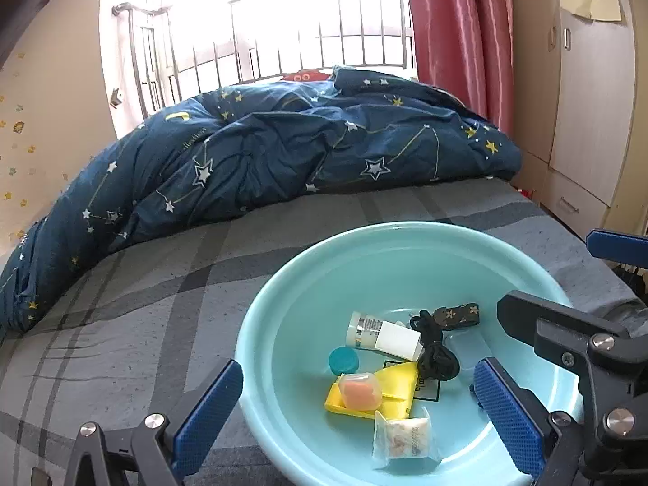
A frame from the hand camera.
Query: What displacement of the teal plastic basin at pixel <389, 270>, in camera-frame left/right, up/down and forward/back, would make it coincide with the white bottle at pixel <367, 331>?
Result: Left 2.6 cm, down 6.1 cm, back 3.0 cm
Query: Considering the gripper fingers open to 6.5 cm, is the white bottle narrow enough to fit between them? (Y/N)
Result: Y
